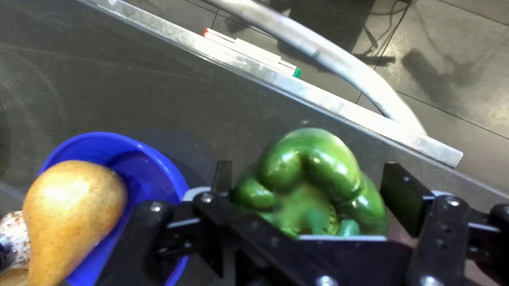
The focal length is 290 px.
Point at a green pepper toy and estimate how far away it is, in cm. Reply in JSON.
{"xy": [304, 187], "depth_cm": 13.8}
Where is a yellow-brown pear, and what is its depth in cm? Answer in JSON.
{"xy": [76, 196], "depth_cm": 20.6}
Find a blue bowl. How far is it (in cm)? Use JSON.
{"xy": [154, 181], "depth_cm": 25.6}
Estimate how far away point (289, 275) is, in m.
0.07
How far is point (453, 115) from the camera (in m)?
1.01
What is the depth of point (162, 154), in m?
0.25
